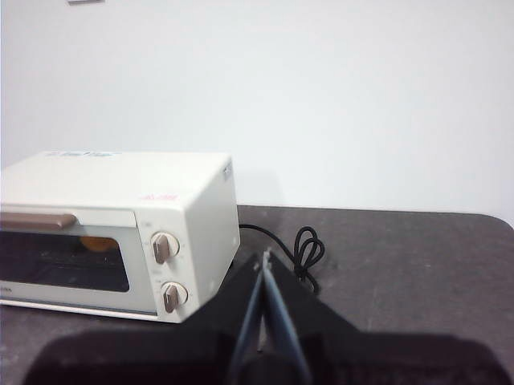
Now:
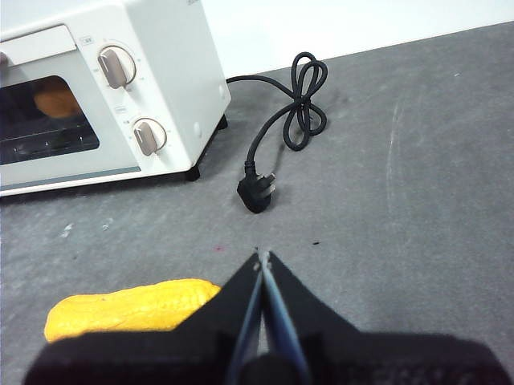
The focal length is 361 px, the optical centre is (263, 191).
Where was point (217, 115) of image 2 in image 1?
[227, 264]
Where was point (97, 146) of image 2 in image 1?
[126, 290]
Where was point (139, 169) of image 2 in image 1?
[155, 314]
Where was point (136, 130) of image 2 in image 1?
[165, 293]
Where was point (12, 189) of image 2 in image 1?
[36, 303]
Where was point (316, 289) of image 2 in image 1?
out of view
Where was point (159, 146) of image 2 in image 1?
[179, 303]
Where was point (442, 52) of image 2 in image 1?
[418, 234]
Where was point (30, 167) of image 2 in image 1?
[61, 291]
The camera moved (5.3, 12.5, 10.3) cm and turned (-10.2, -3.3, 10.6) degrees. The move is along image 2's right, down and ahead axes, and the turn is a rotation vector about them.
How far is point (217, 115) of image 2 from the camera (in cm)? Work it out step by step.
In image 1: (227, 264)
Lens distortion: small
Without the rotation = (227, 264) rotated by (10.2, 3.3, -10.6) degrees = (256, 202)
Disparity in y = 202 - 115 = 87 px
Pixels from centre = 202 - 191 = 11 px
Depth = (focal length · move down - pixels from centre · move ahead) / disparity = (361 · 12.5 - 11 · 10.3) / 87 = (4512.5 - 113.3) / 87 = 4399.2 / 87 = 50.6 cm
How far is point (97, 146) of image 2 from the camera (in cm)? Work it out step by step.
In image 1: (126, 290)
Lens distortion: small
Without the rotation = (126, 290) rotated by (10.2, 3.3, -10.6) degrees = (167, 243)
Disparity in y = 243 - 146 = 97 px
Pixels from centre = 243 - 191 = 52 px
Depth = (focal length · move down - pixels from centre · move ahead) / disparity = (361 · 12.5 - 52 · 10.3) / 97 = (4512.5 - 535.6) / 97 = 3976.9 / 97 = 41.0 cm
